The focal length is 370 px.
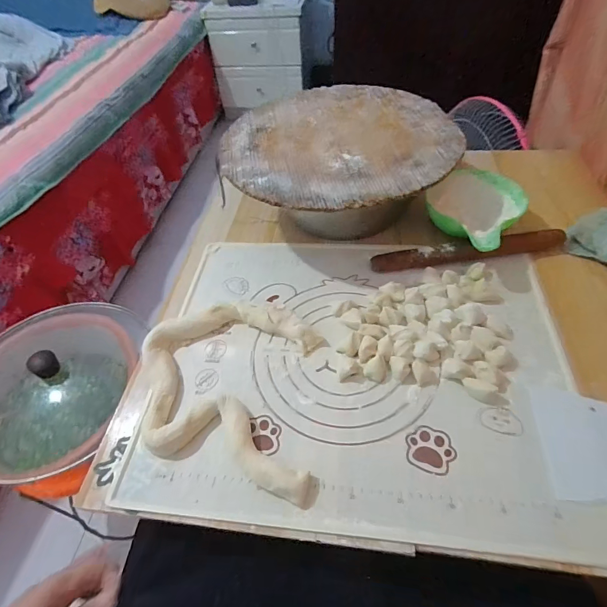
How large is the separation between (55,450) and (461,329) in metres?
0.651

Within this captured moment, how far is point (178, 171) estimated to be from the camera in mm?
1580

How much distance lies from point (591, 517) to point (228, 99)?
2.107 metres

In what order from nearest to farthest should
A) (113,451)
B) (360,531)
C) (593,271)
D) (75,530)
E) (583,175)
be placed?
(360,531)
(113,451)
(593,271)
(583,175)
(75,530)

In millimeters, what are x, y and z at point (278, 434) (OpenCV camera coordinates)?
(-28, 147, 416)

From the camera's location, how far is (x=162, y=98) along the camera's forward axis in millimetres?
1432

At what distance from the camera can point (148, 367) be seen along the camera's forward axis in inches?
18.42

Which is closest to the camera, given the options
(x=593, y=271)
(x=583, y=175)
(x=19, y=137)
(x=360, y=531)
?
(x=360, y=531)

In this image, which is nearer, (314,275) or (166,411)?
(166,411)

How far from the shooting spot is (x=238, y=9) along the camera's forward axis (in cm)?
170.3

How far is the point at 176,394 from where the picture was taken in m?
0.456

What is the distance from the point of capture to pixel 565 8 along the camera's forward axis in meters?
0.729

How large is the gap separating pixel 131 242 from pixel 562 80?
127.9cm

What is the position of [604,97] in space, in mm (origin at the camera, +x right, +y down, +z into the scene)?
(512, -351, 632)

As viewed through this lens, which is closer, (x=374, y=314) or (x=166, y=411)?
(x=166, y=411)

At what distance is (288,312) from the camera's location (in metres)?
0.498

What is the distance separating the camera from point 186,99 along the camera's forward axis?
1.600 m

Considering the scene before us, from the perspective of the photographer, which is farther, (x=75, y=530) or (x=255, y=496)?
(x=75, y=530)

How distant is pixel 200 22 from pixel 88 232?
1216mm

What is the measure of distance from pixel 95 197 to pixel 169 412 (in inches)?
37.26

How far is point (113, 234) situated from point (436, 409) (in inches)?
45.48

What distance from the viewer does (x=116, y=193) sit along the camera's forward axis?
120.6 cm

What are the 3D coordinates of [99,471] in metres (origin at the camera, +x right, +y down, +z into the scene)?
(-0.227, 0.186, 0.411)
